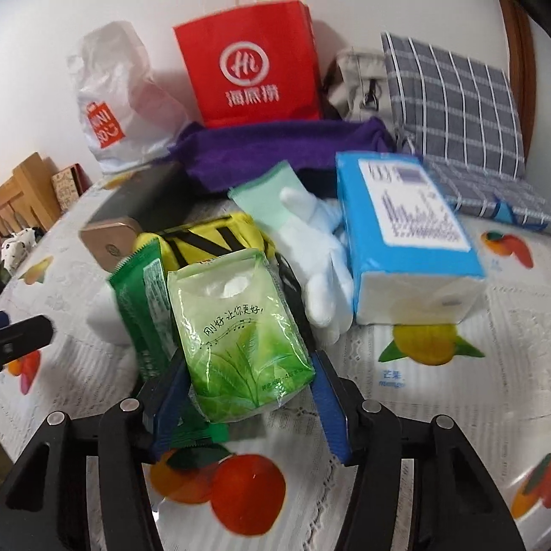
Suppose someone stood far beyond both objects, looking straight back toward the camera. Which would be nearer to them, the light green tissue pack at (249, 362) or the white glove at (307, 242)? The white glove
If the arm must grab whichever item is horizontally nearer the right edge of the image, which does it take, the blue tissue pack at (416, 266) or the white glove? The blue tissue pack
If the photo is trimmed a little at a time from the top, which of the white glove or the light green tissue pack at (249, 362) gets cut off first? The white glove
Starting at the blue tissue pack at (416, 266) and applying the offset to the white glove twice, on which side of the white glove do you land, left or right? Left
